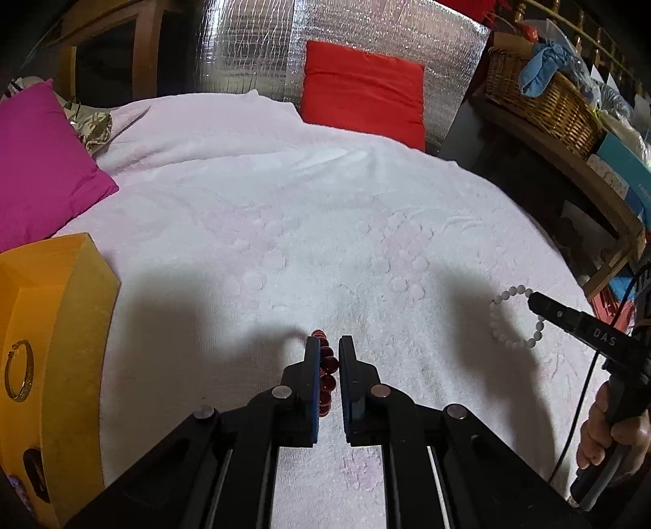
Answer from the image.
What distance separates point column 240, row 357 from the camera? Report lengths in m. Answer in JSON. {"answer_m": 0.164}
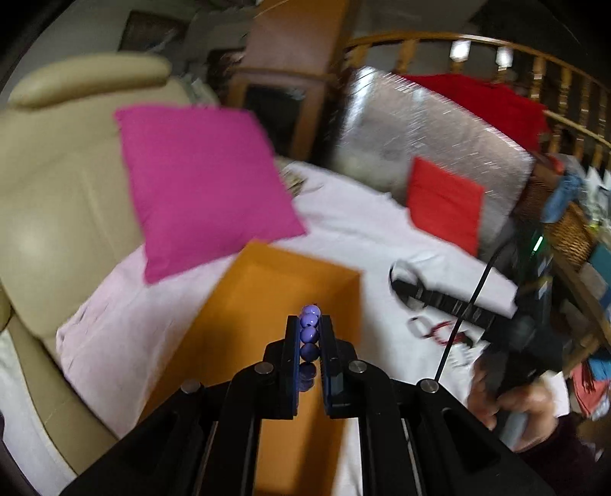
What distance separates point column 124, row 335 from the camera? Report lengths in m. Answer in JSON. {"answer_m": 0.258}
